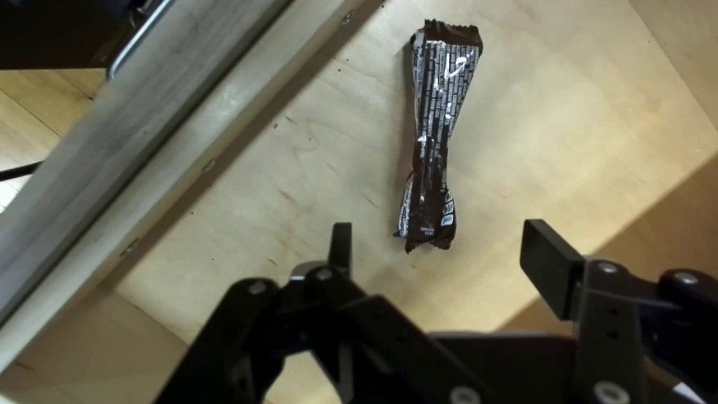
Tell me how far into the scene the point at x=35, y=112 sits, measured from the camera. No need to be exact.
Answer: Roughly 0.90 m from the viewpoint.
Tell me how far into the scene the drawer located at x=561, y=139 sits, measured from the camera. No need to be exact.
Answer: Roughly 0.25 m from the viewpoint.
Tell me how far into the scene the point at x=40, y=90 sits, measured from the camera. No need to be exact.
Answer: Roughly 0.88 m from the viewpoint.
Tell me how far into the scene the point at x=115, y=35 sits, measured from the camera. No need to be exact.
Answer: Roughly 0.42 m from the viewpoint.
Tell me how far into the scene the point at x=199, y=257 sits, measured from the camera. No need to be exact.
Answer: Roughly 0.26 m from the viewpoint.
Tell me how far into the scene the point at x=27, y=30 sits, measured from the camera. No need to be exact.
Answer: Roughly 0.31 m from the viewpoint.
